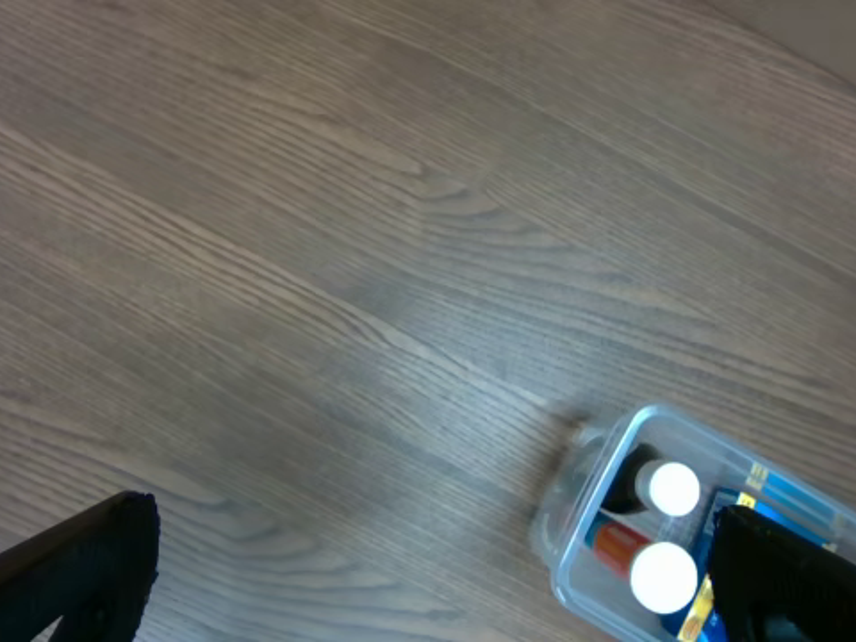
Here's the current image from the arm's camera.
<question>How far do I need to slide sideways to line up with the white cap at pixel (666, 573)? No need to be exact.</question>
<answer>Looks like 0.12 metres right.</answer>
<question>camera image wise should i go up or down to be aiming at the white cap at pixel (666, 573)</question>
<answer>Down from the camera's view.</answer>
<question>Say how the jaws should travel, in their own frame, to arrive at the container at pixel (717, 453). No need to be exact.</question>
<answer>Move the gripper 0.18 metres right, 0.16 metres down and 0.22 metres forward.</answer>
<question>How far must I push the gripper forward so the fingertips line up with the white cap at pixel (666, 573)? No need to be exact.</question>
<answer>0.14 metres along the approach axis.</answer>
